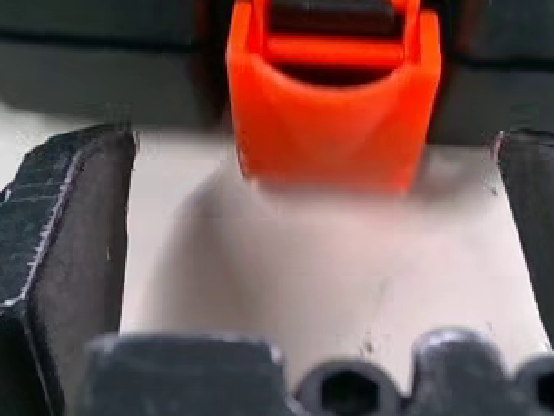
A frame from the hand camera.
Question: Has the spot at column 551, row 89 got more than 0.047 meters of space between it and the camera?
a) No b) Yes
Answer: b)

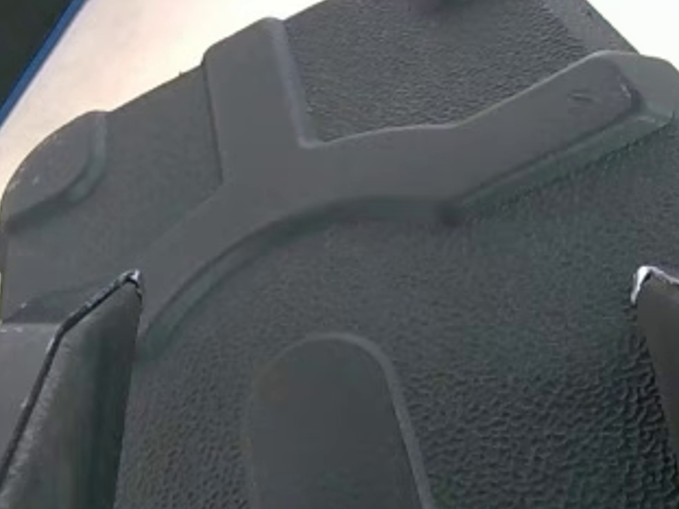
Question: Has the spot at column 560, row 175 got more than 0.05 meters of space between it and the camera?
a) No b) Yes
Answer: b)

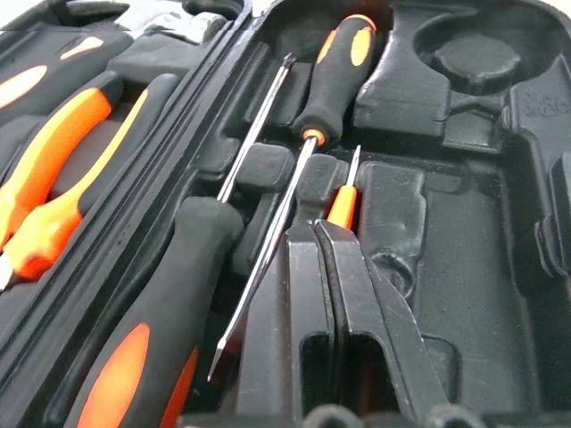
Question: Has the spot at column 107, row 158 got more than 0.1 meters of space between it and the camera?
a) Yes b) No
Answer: a)

